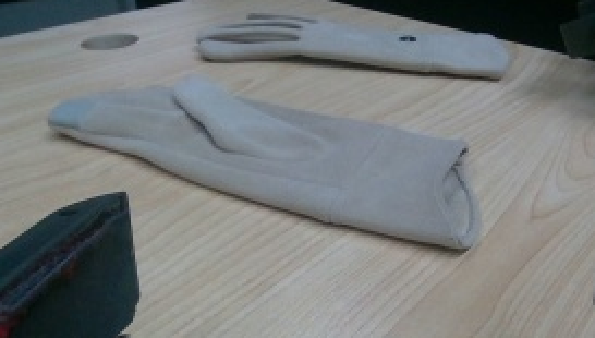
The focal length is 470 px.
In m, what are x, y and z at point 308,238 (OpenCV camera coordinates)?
(0.005, 0.030, 0.201)

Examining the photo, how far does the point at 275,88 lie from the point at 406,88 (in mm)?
93

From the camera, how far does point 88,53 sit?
1.356ft

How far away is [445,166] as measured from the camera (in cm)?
24.2

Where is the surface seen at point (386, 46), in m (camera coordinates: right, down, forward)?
(0.071, -0.096, 0.374)

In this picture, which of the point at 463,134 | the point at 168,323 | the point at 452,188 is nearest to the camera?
the point at 168,323

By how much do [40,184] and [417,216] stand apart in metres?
0.184

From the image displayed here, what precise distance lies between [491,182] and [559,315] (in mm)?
85

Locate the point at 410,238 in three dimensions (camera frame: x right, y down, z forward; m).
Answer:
(0.048, 0.030, 0.196)

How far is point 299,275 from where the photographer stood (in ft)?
0.593

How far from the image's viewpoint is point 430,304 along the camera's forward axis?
16.7cm

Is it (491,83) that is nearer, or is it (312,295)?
(312,295)

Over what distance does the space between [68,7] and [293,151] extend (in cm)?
162.9

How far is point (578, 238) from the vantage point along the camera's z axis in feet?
0.639

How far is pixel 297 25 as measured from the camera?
1.314 ft

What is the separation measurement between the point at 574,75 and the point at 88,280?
1.240 ft

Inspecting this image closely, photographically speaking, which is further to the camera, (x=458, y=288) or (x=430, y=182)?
(x=430, y=182)

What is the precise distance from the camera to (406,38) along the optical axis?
1.308 feet

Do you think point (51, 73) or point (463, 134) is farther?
point (51, 73)

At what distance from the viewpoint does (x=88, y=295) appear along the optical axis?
0.074 meters

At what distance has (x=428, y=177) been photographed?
236 mm

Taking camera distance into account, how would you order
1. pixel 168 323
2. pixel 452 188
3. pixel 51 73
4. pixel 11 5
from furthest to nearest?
1. pixel 11 5
2. pixel 51 73
3. pixel 452 188
4. pixel 168 323

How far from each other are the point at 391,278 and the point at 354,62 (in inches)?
9.24
